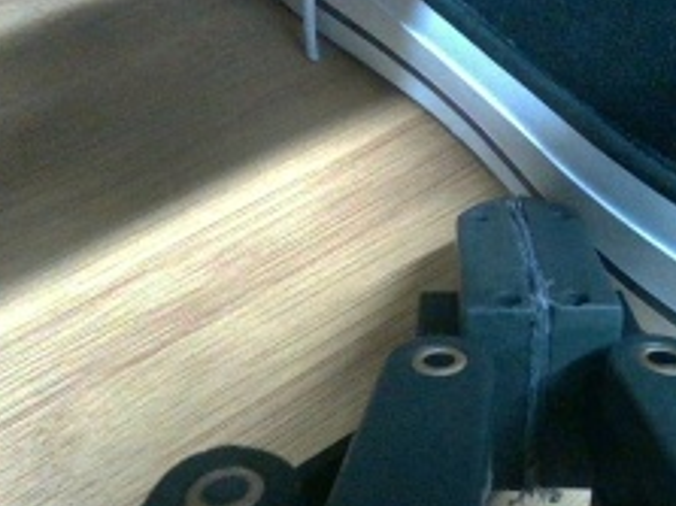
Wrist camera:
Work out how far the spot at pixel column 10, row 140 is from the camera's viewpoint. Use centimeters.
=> It's 16 cm away.
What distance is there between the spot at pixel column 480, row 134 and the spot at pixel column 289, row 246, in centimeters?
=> roughly 4 cm
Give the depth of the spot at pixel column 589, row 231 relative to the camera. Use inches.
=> Close to 4 in.
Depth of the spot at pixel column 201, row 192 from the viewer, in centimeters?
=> Somewhere near 14 cm.
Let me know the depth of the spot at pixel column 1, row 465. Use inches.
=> I'd estimate 5 in.
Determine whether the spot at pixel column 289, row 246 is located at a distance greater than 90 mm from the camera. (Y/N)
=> Y
